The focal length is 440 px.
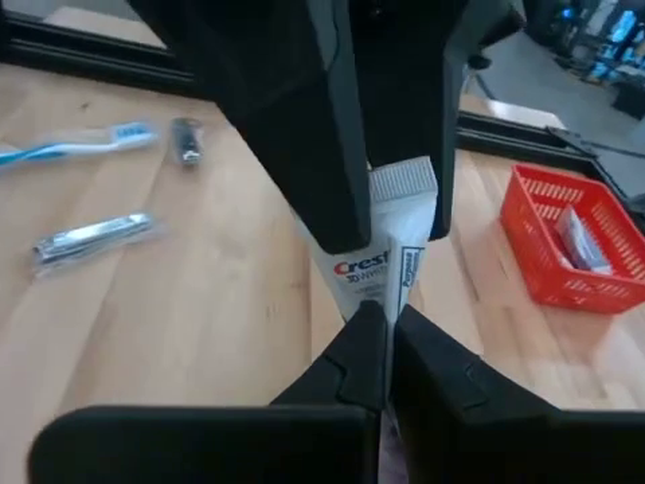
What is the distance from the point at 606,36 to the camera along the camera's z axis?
3.969 metres

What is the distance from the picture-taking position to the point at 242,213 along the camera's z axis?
15.07 inches

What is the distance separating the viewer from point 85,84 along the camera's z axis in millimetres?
476

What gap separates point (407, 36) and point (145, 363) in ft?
0.765

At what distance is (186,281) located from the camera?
317 mm

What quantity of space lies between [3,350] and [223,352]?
121 mm

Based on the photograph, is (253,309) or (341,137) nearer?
(341,137)

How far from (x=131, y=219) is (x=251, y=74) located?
0.940ft

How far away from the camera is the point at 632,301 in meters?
0.358

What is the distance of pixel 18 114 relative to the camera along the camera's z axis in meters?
0.414

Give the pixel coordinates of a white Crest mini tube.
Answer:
(375, 256)

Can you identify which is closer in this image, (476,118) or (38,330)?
(38,330)

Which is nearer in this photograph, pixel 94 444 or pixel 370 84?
pixel 94 444

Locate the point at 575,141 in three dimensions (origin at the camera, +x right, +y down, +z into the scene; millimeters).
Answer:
(367, -145, 607)

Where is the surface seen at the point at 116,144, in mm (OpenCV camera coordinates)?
(-184, -88, 404)

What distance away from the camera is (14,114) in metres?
0.415

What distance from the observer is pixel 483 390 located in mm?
62

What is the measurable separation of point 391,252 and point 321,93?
41mm
